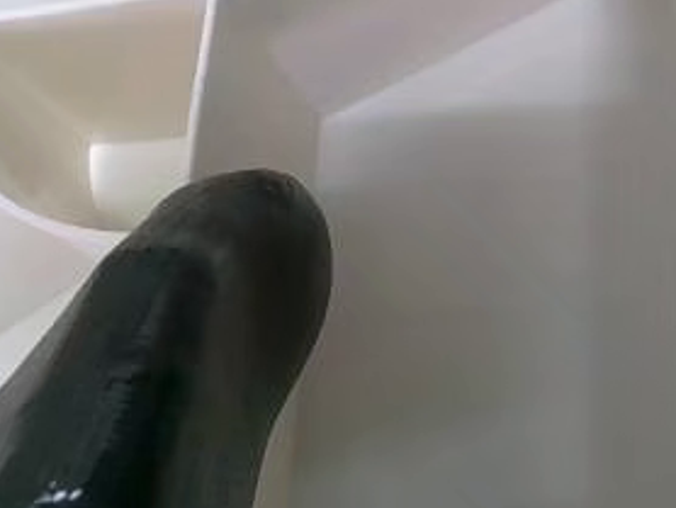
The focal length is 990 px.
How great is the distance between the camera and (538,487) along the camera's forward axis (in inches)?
3.57

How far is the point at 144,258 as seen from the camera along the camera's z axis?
0.076 meters

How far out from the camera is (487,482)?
9.3 cm

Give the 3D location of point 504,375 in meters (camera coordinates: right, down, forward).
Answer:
(0.016, 0.011, 0.095)

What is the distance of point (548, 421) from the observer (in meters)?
0.092

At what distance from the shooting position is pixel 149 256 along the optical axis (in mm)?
77

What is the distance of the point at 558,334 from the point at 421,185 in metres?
0.024

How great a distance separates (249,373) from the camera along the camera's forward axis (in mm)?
87

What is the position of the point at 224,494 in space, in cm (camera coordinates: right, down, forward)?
(-0.9, 1.8, 8.0)

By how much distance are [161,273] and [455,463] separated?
0.036 metres

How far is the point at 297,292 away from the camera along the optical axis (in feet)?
0.341

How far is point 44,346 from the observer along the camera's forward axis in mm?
71

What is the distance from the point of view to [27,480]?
60mm

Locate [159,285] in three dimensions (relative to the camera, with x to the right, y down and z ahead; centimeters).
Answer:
(-1.3, 0.2, 7.3)
